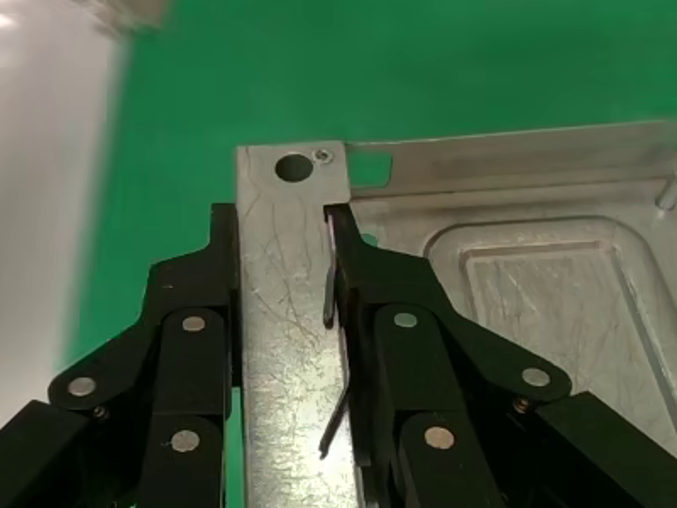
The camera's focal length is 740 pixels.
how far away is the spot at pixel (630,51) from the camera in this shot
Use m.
0.259 metres.

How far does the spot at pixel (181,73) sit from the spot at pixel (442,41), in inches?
4.7 inches.

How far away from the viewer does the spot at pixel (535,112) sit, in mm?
263 millimetres.

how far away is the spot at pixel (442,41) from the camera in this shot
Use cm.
29.1 centimetres.

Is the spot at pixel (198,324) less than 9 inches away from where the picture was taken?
Yes.

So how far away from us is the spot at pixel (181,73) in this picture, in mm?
333 millimetres.

